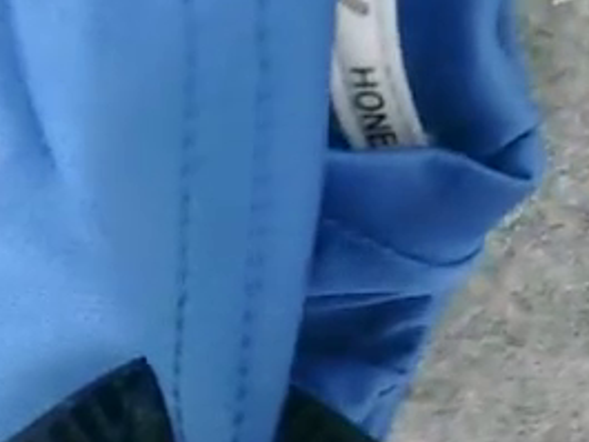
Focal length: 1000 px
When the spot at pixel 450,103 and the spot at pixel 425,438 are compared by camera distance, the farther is the spot at pixel 425,438.
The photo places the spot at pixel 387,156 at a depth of 0.13 metres.
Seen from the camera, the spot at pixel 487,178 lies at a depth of 0.13 metres.
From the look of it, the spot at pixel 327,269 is 0.14 metres from the camera.
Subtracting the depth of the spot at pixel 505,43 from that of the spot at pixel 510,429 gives 0.05 metres.
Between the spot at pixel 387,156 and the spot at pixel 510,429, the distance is 0.08 metres.
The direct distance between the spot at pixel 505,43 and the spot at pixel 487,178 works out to 0.02 metres.
